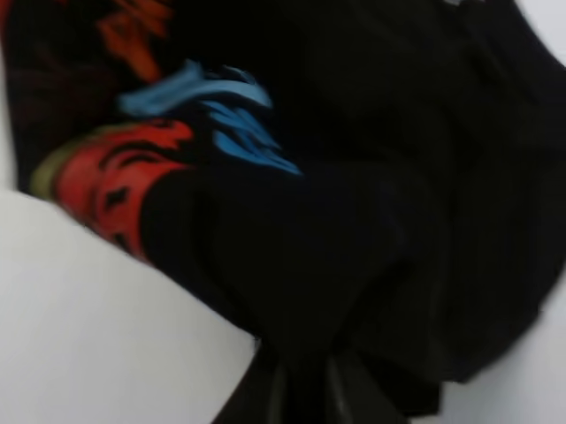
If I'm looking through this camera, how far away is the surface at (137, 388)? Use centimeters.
31.7 centimeters, roughly.
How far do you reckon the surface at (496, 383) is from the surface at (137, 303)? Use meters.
About 0.211 meters.
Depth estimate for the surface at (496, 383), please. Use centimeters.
31.1 centimeters, roughly.
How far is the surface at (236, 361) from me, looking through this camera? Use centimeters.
The camera is 31.4 centimeters from the surface at (236, 361).
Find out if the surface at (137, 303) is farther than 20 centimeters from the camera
yes
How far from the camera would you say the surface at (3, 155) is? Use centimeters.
Maybe 31.0 centimeters.
